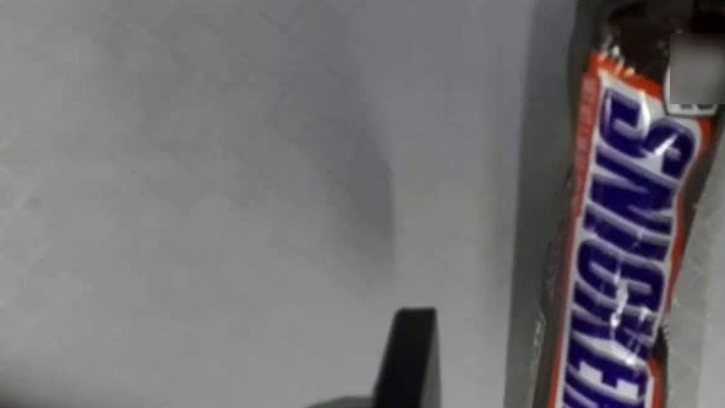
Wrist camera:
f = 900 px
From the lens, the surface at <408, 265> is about 18.8 centimetres away.
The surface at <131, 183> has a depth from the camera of 18.6 centimetres.
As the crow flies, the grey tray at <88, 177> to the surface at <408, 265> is 6.4 centimetres.
